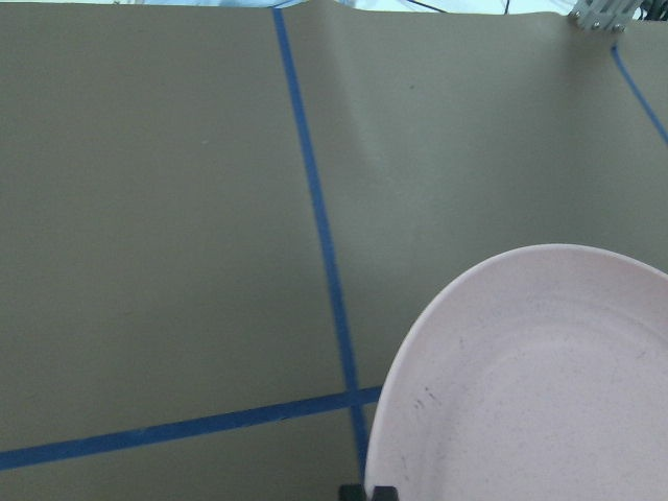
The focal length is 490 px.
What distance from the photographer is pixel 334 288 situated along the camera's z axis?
340mm

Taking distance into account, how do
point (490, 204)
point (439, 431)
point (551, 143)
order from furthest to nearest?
point (551, 143) > point (490, 204) > point (439, 431)

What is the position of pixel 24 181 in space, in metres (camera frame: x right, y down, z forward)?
(-0.219, -0.051, 0.341)

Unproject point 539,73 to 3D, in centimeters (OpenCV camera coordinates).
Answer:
(20.9, -18.3, 49.4)

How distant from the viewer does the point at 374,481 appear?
16.9 cm

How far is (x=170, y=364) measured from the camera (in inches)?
11.75

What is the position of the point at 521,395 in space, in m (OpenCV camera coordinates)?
(0.085, 0.064, 0.221)

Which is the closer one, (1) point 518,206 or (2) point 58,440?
(2) point 58,440

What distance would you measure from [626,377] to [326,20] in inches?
16.00

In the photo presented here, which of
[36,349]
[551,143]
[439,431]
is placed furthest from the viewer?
[551,143]

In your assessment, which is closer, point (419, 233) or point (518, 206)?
point (419, 233)

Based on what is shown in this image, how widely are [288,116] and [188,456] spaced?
0.27 m

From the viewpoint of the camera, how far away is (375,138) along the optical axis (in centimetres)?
41.4

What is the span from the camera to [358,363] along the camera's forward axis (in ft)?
1.04

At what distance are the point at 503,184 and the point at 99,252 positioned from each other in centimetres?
31.9

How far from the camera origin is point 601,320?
0.24 metres

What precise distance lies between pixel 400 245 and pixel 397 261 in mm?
14

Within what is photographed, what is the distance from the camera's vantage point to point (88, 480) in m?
0.26

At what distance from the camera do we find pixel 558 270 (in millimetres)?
226

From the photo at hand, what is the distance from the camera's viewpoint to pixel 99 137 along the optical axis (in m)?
0.37

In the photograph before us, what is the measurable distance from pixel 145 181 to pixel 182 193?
0.094ft

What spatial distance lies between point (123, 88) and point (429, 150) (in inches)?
10.18

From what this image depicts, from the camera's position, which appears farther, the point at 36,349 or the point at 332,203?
the point at 332,203
